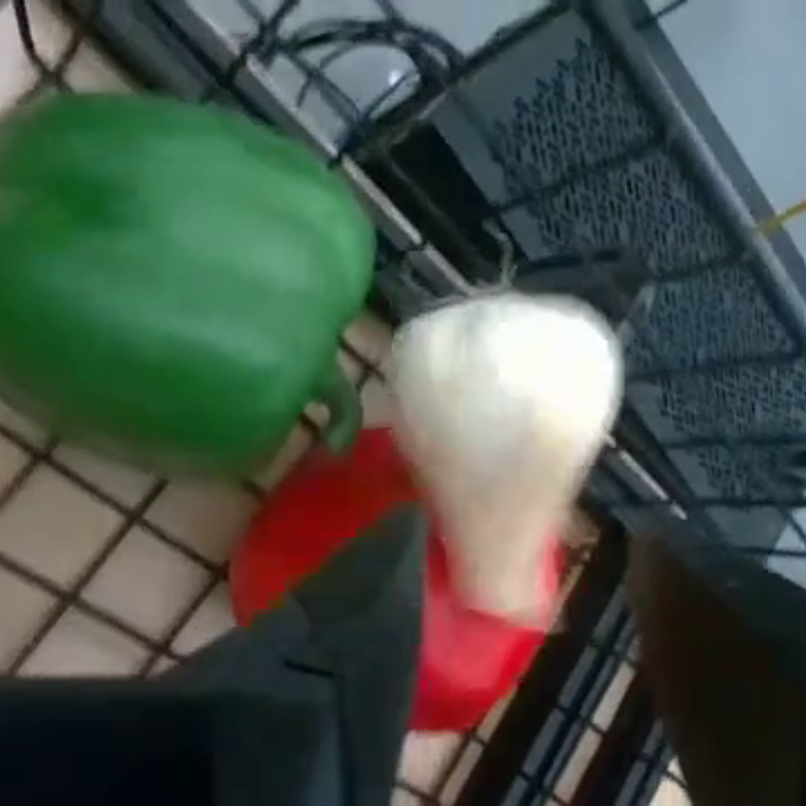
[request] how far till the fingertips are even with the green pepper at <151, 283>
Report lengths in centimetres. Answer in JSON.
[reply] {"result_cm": 2.4}
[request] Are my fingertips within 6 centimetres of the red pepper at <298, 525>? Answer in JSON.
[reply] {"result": false}
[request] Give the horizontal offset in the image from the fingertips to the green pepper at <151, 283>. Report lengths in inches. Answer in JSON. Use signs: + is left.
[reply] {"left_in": 2.5}
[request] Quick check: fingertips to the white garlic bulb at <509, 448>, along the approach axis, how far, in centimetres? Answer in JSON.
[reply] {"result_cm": 3.2}
